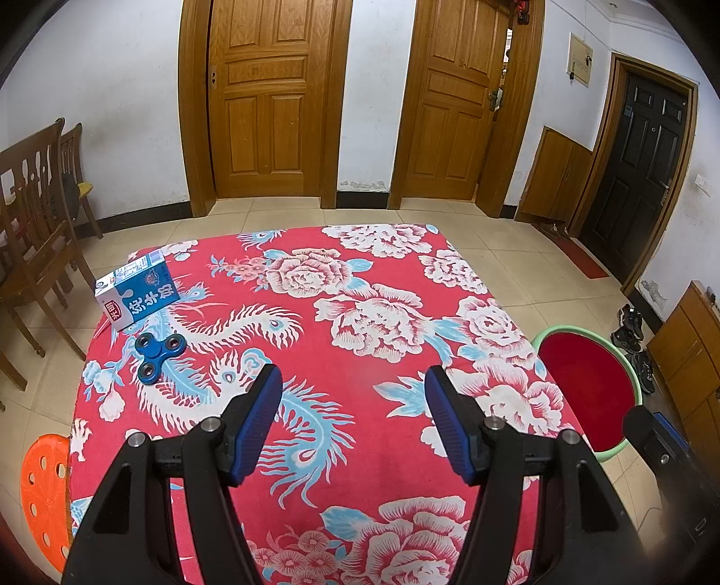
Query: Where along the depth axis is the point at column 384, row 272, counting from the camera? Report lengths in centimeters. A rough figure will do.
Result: 39
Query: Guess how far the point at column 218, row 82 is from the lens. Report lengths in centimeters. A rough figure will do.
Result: 122
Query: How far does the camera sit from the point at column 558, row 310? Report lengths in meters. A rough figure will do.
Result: 1.23
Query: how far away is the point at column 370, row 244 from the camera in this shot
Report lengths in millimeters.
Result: 441
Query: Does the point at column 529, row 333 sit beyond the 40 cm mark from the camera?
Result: Yep.
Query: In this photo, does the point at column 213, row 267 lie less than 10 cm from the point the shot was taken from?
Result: Nope.
